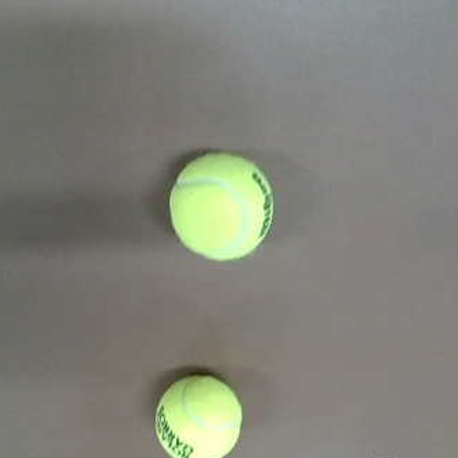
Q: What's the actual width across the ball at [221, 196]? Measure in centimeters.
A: approx. 6.4 cm
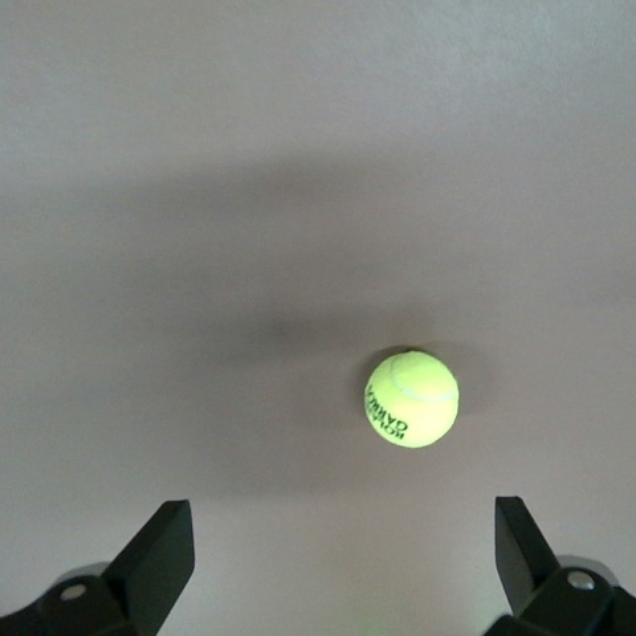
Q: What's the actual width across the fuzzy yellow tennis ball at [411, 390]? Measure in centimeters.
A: approx. 6.5 cm
